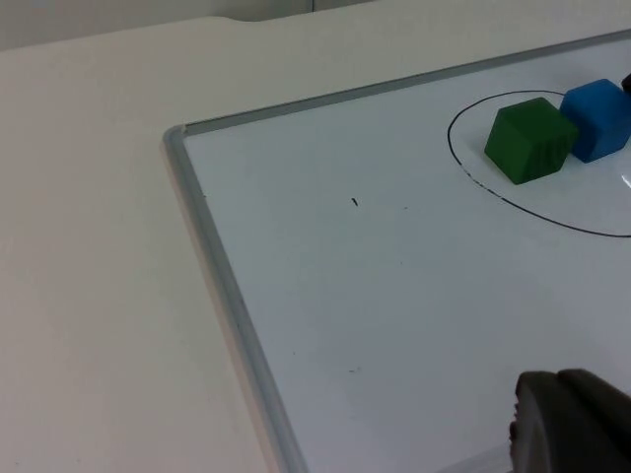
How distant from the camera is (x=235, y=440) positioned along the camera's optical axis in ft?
1.268

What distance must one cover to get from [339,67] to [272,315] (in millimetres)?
329

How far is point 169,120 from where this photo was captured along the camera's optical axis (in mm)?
591

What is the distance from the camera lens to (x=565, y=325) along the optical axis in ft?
1.476

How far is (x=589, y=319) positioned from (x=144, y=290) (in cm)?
33.4

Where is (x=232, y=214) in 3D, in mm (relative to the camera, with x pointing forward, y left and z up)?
(512, 75, 28)

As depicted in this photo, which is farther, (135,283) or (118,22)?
(118,22)

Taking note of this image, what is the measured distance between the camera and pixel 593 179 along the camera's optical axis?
1.805 ft

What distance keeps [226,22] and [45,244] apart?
36.0cm

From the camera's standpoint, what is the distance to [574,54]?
2.229 ft

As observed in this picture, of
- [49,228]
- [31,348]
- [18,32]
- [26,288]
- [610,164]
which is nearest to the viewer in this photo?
[31,348]

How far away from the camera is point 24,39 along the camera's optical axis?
66.5 centimetres

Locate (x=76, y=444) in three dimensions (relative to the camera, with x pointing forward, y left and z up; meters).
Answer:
(0.382, 0.152, -0.124)

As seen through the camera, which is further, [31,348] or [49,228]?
[49,228]

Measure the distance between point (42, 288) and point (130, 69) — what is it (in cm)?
28.6

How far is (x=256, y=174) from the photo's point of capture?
1.786ft

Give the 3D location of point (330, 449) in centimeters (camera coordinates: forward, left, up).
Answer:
(38.3, -0.7, -12.8)

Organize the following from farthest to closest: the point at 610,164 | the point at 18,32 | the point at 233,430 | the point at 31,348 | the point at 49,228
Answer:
1. the point at 18,32
2. the point at 610,164
3. the point at 49,228
4. the point at 31,348
5. the point at 233,430

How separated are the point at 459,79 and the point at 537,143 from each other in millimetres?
169

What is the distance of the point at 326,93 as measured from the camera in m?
0.626

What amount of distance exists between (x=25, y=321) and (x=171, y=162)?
189 millimetres

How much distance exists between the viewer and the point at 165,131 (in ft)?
1.899

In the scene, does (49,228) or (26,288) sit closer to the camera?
(26,288)
